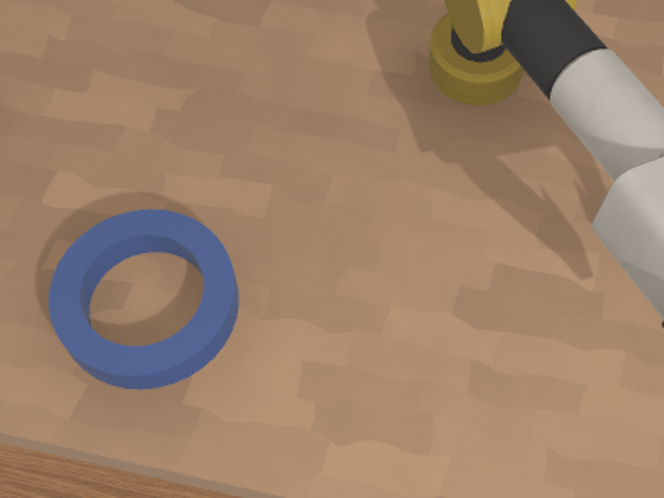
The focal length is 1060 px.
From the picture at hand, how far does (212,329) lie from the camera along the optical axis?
65.2cm

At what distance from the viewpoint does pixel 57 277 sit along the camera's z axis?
0.67 m

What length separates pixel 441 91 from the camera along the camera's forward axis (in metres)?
0.75

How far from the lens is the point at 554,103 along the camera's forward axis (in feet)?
1.76

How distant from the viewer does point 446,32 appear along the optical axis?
0.73 meters

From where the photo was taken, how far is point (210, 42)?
2.570 feet

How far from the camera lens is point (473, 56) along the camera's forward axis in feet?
2.35

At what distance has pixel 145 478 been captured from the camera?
1.44 metres

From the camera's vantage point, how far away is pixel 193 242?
680 millimetres
